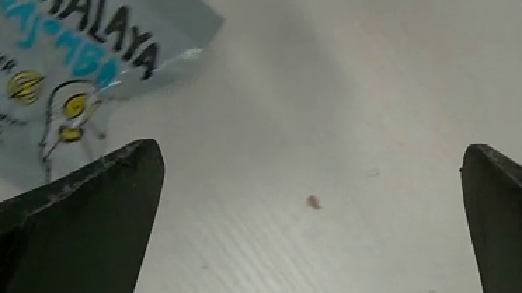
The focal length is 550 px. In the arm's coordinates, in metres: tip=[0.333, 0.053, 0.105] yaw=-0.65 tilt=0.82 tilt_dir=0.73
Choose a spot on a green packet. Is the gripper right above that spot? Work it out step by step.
Green packet: at (61, 25)
Going straight down, the gripper lands at: (275, 115)
Offset right in the image ≈ -0.083 m
Offset up in the image ≈ 0.037 m
Image right, in the arm's axes = (cos(yaw), sin(yaw)) = (cos(-0.65), sin(-0.65)) = (0.796, -0.605)
Image up, in the arm's axes = (-sin(yaw), cos(yaw)) = (0.605, 0.796)
Move = offset right · image right + offset up · image up = -0.083 · (0.796, -0.605) + 0.037 · (0.605, 0.796) = (-0.044, 0.080) m
Goal = tip + move = (0.333, 0.053) + (-0.044, 0.080) = (0.289, 0.133) m
Distance to move = √((-0.044)² + 0.080²) = 0.091 m
Lined up (within 0.02 m)? 0.091 ≥ 0.02, so no
